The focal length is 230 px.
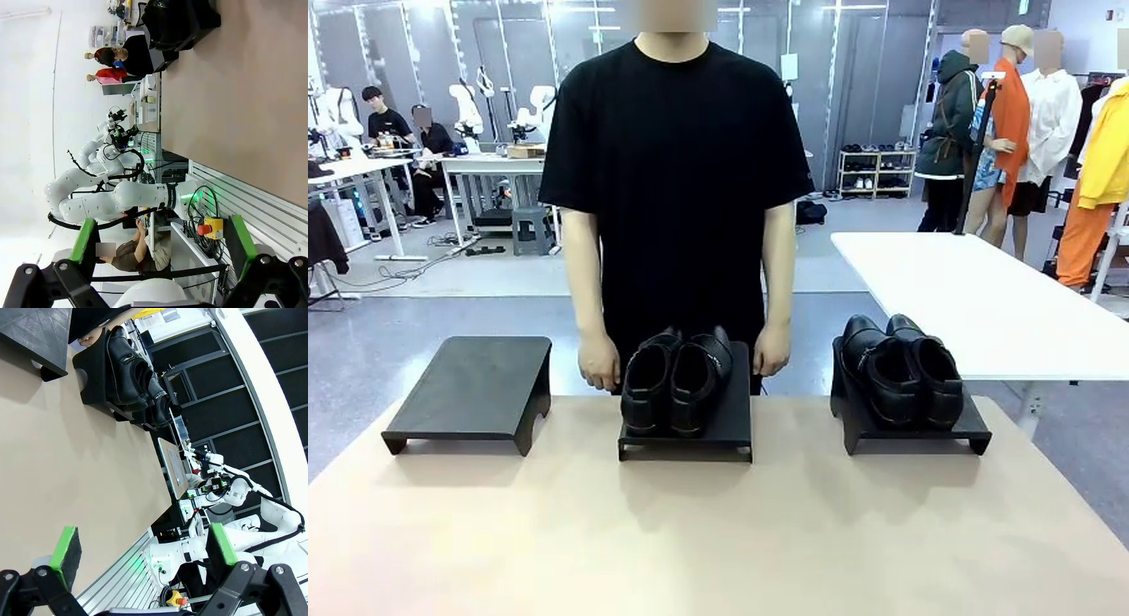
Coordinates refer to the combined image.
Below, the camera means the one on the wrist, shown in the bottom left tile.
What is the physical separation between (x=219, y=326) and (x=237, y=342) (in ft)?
2.27

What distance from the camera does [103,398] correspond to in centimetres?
57.0

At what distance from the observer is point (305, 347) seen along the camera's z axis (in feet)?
12.63

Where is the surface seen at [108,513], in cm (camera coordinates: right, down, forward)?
(-10.5, 11.8, 52.4)

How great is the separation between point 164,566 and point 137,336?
400.2 centimetres

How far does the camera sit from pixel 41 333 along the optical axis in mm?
316

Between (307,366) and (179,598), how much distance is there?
5009mm

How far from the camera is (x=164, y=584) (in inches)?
39.15

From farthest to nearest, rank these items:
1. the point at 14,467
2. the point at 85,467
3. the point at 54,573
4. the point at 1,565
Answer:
the point at 85,467
the point at 14,467
the point at 1,565
the point at 54,573

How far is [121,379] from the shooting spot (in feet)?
1.87

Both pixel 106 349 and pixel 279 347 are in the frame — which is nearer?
pixel 106 349

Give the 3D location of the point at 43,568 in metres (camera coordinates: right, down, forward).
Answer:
(-0.052, 0.050, 0.093)

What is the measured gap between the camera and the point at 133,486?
2.433 feet

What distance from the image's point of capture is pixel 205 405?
4.74 m

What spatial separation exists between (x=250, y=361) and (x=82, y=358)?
460.8cm

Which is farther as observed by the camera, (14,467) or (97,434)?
(97,434)

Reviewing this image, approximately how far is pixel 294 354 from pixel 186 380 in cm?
249.7

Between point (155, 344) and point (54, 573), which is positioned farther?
point (155, 344)

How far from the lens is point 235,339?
14.128ft

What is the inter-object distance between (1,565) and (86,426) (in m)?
0.41

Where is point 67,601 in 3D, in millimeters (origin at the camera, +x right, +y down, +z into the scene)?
(-35, 57, 78)

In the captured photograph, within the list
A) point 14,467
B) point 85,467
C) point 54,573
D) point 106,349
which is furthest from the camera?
point 106,349

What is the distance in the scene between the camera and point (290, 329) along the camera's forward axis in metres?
3.93
